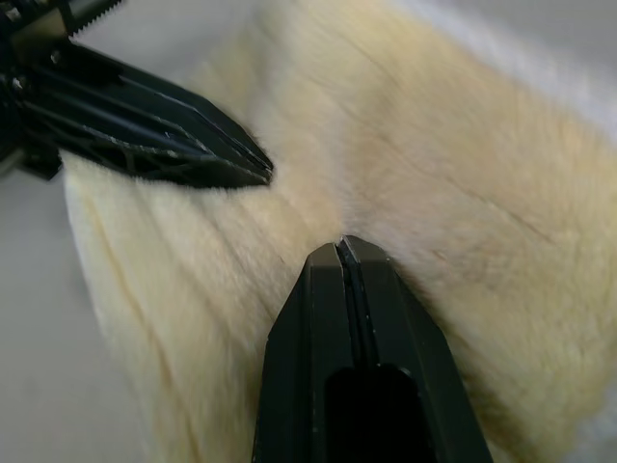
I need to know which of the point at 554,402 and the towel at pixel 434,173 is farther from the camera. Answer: That's the towel at pixel 434,173.
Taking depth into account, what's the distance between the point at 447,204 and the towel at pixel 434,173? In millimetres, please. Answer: Roughly 10 millimetres in a straight line.
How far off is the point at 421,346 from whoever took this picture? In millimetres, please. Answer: Approximately 62 millimetres.
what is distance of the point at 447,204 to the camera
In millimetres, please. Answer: Its depth is about 86 millimetres.
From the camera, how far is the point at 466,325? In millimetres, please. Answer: Looks like 74 millimetres.
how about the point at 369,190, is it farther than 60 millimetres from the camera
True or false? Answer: true
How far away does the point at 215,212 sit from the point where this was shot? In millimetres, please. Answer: Its depth is about 109 millimetres.
